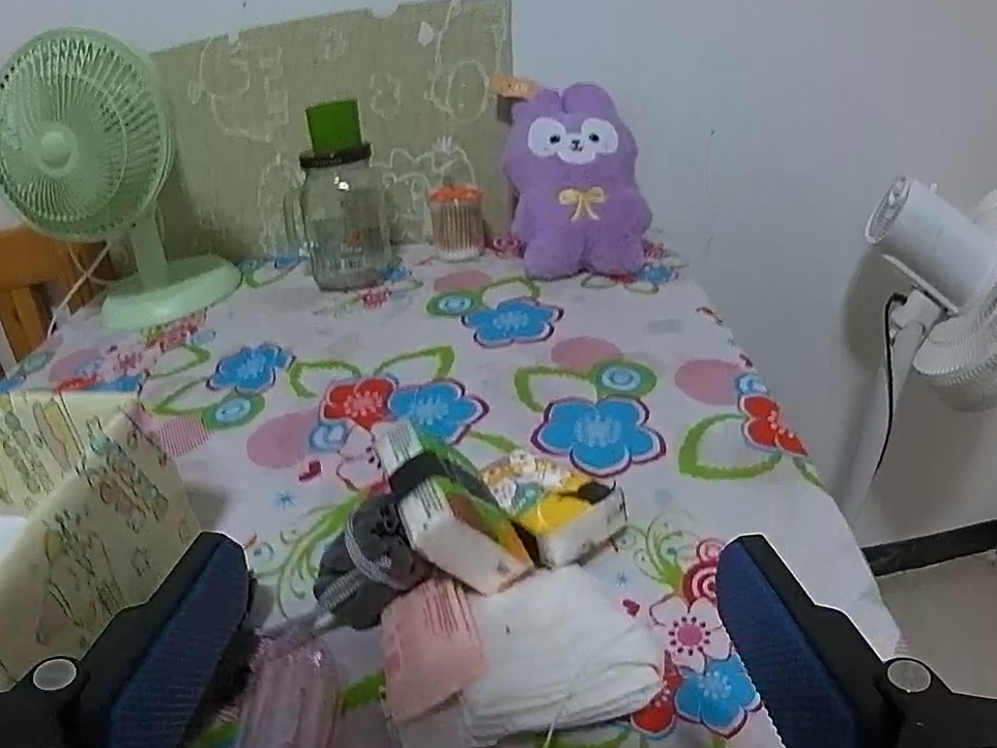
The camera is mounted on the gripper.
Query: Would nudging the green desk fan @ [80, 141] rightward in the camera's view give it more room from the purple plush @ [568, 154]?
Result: no
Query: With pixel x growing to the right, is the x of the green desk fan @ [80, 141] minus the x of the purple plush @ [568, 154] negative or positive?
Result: negative
